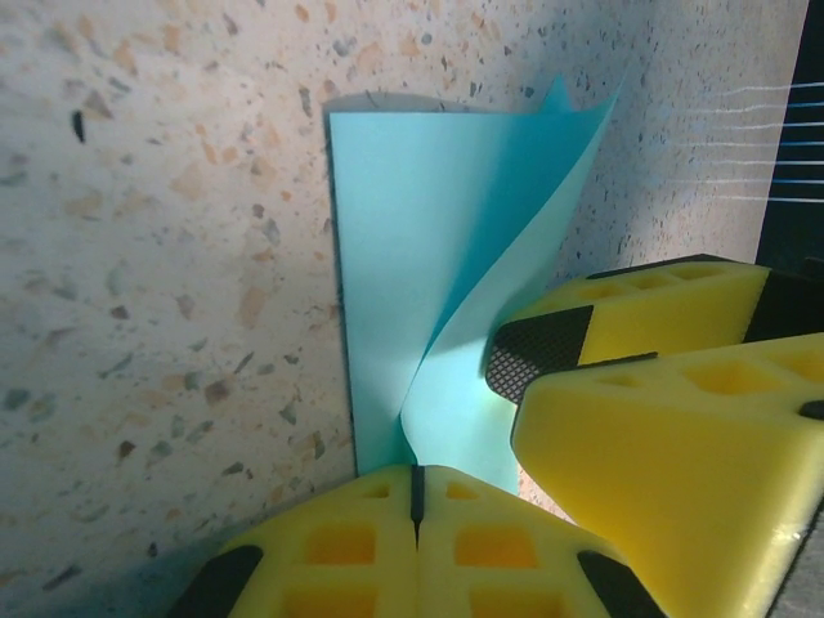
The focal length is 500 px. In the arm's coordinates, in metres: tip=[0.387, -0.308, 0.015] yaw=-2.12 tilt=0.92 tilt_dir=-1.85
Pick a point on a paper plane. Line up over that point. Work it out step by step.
Paper plane: pixel (399, 258)
Spot straight below the gripper: (418, 492)
Gap right in the picture ≈ -0.001 m
Gap up in the picture ≈ 0.044 m
Picture right, in the arm's axes = (cos(yaw), sin(yaw)) = (cos(-2.12), sin(-2.12)) = (-0.522, -0.853)
Picture up, in the arm's axes = (-sin(yaw), cos(yaw)) = (0.853, -0.522)
Move = gap right × picture right + gap up × picture up = -0.001 × (-0.522, -0.853) + 0.044 × (0.853, -0.522) = (0.038, -0.022) m
Target = tip + move = (0.387, -0.308) + (0.038, -0.022) = (0.425, -0.330) m
Length of the move = √(0.038² + (-0.022)²) = 0.044 m
Lined up already (within 0.02 m)? 0.044 ≥ 0.02, so no
